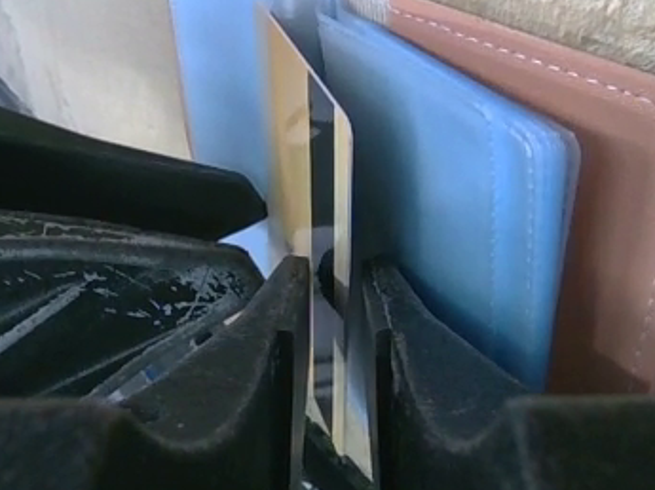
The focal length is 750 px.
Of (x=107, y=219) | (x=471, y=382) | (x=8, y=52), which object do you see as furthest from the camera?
(x=8, y=52)

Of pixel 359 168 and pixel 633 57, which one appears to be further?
pixel 359 168

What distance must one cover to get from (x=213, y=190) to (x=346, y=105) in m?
0.052

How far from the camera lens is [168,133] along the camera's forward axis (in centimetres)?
26.2

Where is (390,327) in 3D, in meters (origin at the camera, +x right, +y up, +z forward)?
(0.009, -0.011, 0.104)

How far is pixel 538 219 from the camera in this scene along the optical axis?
0.325ft

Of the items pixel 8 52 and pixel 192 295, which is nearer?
pixel 192 295

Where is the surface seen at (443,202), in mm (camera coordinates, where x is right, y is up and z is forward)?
(18, 7, 118)

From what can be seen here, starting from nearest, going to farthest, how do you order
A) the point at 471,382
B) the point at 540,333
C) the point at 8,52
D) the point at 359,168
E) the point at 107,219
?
the point at 471,382
the point at 540,333
the point at 359,168
the point at 107,219
the point at 8,52

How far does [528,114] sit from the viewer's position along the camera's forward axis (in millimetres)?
99

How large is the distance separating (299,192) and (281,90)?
2.2 centimetres

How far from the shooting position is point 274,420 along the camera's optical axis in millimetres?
80

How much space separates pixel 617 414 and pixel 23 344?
0.141 meters

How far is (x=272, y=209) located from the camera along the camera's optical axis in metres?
0.179

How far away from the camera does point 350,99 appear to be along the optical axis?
136 millimetres

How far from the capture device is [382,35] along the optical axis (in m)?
0.124

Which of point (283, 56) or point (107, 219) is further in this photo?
point (107, 219)

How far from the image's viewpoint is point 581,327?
0.361 feet

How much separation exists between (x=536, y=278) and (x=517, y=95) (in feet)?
0.086

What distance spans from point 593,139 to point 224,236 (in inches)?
4.27

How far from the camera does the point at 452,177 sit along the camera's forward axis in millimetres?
114

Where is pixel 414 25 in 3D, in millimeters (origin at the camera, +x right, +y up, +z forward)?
(14, 36, 119)

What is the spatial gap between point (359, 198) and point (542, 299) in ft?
0.161
